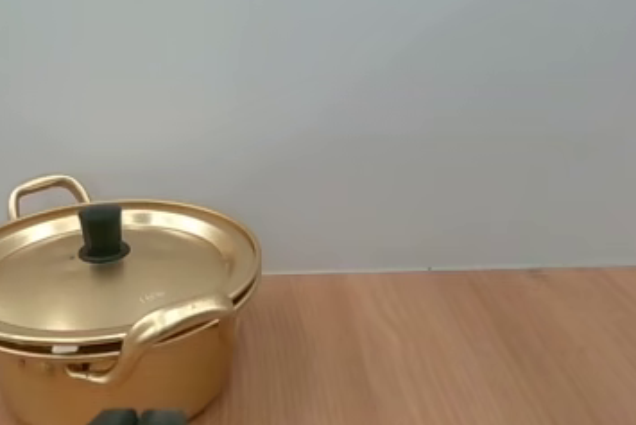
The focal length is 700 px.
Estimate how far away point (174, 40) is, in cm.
43.5
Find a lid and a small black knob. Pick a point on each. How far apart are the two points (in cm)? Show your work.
Lid: at (67, 273), depth ≈ 35.6 cm
Small black knob: at (103, 246), depth ≈ 36.5 cm
Difference across the image ≈ 2.2 cm
Depth difference = 36.5 - 35.6 = 0.9 cm
Total distance = √(difference across the image² + depth difference²) = √(2.2² + 0.9²) = 2.4 cm
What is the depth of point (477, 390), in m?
0.376
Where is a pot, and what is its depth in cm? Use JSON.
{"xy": [103, 307], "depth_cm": 32.2}
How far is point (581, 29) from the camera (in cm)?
42.3
